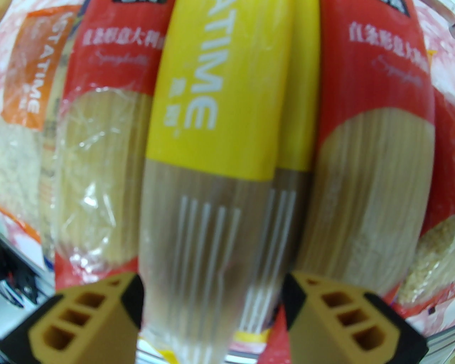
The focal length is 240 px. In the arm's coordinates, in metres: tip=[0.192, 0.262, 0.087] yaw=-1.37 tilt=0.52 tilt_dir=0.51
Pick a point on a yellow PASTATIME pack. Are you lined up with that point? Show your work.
Yellow PASTATIME pack: pixel (221, 124)
Going straight down, the gripper lands at: (219, 287)
Error right in the image: about 0.002 m
Error up in the image: about 0.066 m
Image right, in the arm's axes = (cos(yaw), sin(yaw)) = (cos(-1.37), sin(-1.37)) = (0.199, -0.980)
Image up, in the arm's axes = (-sin(yaw), cos(yaw)) = (0.980, 0.199)
Move = error right * image right + error up * image up = 0.002 * (0.199, -0.980) + 0.066 * (0.980, 0.199) = (0.065, 0.011) m
Target = tip + move = (0.192, 0.262) + (0.065, 0.011) = (0.257, 0.273) m
Distance to move = sqrt(0.065^2 + 0.011^2) = 0.066 m
Lined up (within 0.02 m)? 0.066 >= 0.02, so no
